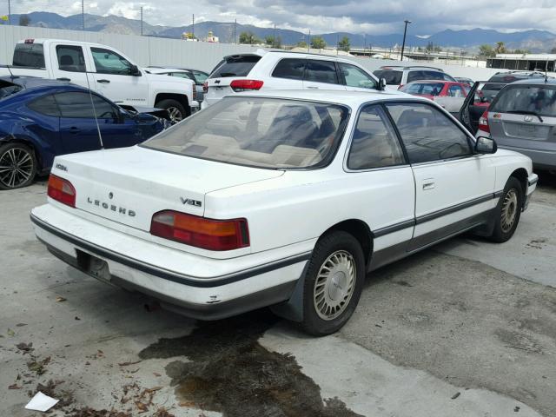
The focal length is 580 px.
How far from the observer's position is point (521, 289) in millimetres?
4832

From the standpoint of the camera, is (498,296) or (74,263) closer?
(74,263)

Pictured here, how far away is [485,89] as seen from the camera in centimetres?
1831

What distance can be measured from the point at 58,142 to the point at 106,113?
891mm

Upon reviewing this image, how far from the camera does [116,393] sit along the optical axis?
3.07m

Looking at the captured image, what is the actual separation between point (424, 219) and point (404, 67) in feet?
49.0

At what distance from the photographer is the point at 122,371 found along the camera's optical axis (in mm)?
3289

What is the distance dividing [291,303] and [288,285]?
0.17 m

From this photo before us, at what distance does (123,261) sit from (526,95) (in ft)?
24.5

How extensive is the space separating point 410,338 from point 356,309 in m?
0.54

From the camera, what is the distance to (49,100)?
780cm

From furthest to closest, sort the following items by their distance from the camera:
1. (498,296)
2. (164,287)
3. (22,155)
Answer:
1. (22,155)
2. (498,296)
3. (164,287)

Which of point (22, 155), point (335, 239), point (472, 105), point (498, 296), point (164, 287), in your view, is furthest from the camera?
point (472, 105)

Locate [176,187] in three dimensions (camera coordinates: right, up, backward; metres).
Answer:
(-0.55, 0.12, -3.18)

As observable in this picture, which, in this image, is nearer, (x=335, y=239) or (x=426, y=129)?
(x=335, y=239)

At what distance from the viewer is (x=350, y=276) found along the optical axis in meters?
3.92

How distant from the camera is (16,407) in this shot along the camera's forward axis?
2.92m

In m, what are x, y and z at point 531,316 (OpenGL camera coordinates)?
(1.87, -0.80, -4.29)

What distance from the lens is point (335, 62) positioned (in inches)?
414

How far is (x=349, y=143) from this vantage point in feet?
12.9

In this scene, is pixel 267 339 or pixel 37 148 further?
pixel 37 148

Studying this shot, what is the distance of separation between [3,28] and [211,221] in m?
22.2

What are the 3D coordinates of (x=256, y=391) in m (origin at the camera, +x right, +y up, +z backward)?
(-0.12, -0.99, -3.15)
